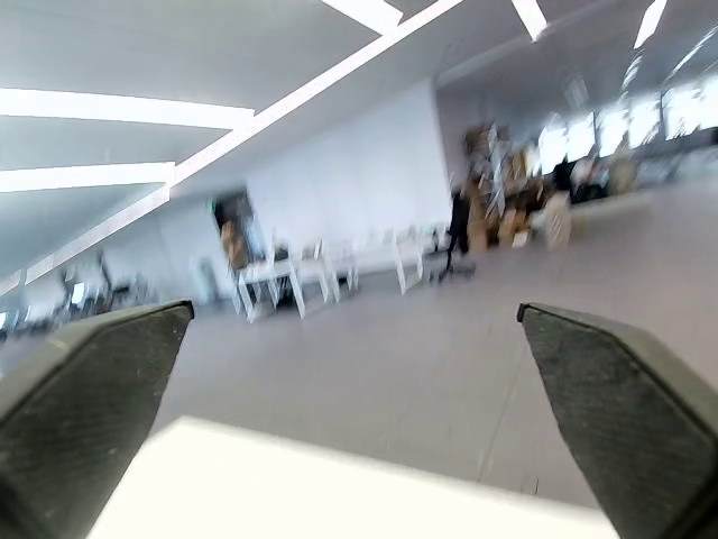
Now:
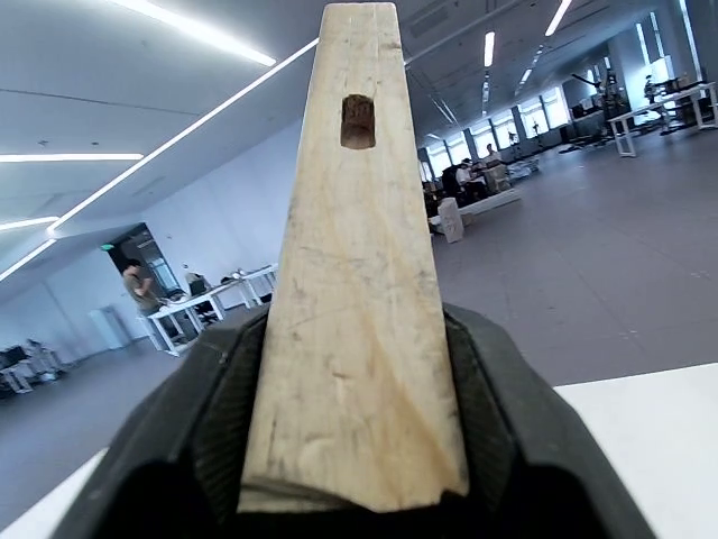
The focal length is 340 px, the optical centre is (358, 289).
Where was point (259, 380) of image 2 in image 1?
moved
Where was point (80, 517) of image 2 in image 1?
on the gripper
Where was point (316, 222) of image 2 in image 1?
out of view
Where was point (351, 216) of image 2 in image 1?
moved
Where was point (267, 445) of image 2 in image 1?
out of view
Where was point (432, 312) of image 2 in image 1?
moved
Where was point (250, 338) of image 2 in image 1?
on the gripper
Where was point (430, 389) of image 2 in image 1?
out of view
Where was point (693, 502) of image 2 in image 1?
out of view
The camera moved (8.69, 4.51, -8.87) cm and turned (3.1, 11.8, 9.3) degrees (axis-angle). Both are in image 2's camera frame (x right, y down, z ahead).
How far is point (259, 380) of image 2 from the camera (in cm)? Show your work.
Same point in image 1: it moved, so can't triangulate
Estimated depth ≈ 7.2 cm
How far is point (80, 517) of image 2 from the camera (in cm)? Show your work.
Same point in image 1: it moves with the camera, so can't triangulate
Estimated depth ≈ 4.5 cm
